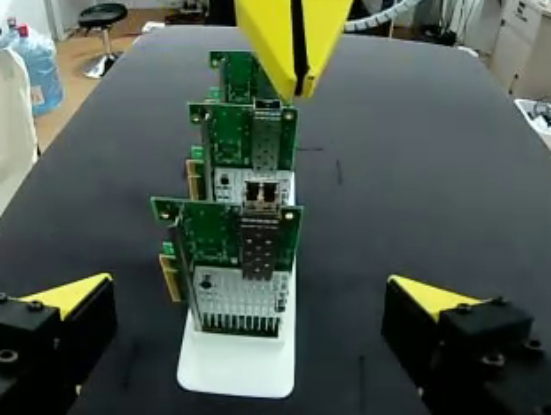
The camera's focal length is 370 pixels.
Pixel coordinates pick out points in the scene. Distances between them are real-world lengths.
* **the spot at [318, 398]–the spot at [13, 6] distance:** 2.75 m.
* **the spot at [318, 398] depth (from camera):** 0.24 m.
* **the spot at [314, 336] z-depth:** 0.27 m.
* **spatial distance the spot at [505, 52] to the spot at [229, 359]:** 2.17 m.
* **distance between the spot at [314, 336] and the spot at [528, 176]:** 0.35 m.
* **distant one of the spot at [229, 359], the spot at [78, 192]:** The spot at [78, 192].
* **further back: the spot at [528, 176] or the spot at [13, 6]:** The spot at [13, 6].
